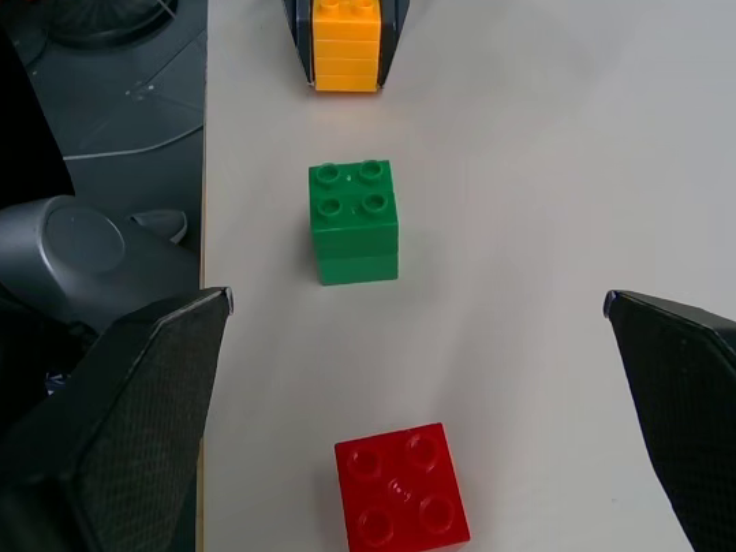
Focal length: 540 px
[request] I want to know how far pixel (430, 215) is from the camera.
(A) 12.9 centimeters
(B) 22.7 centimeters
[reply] B
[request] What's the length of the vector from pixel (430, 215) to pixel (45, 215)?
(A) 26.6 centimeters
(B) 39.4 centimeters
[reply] A
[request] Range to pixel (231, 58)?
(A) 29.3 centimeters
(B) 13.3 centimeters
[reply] A
